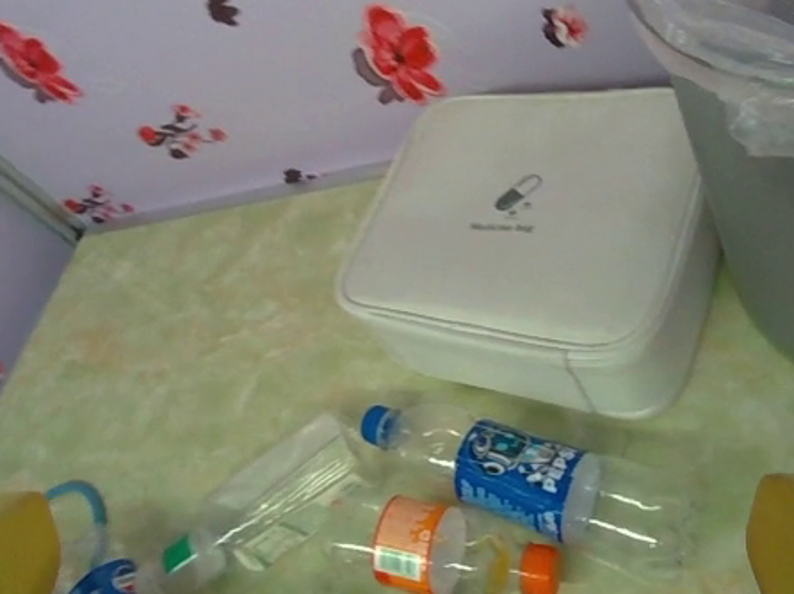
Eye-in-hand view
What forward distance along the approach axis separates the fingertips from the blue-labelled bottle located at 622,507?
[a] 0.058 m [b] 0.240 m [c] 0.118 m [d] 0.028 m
[b] 0.240 m
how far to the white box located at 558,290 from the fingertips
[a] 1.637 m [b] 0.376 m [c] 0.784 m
[b] 0.376 m
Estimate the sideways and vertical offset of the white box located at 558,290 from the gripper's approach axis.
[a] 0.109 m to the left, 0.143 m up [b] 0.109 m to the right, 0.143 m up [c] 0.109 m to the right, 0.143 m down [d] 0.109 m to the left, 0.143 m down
[c] 0.109 m to the right, 0.143 m down
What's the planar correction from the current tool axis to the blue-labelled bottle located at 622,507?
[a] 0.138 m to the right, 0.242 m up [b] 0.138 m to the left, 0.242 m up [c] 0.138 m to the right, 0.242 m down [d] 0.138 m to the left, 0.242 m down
[c] 0.138 m to the right, 0.242 m down
